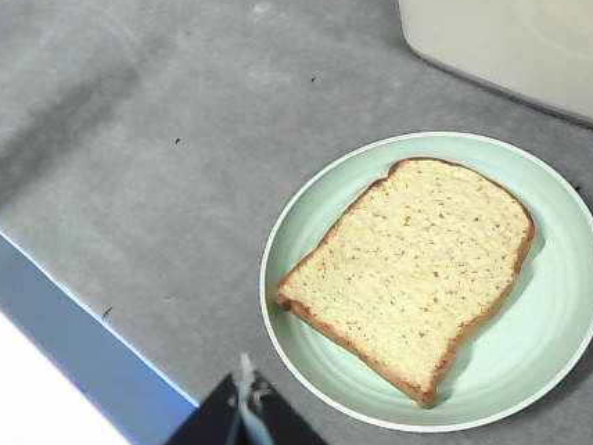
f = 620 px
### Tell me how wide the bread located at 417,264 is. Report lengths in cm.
11.0 cm

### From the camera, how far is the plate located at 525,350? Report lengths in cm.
35.6 cm

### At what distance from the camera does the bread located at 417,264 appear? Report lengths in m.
0.380 m

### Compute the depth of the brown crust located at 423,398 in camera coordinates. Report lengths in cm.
34.7 cm

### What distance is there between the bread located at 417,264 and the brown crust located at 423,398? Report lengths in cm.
8.2 cm

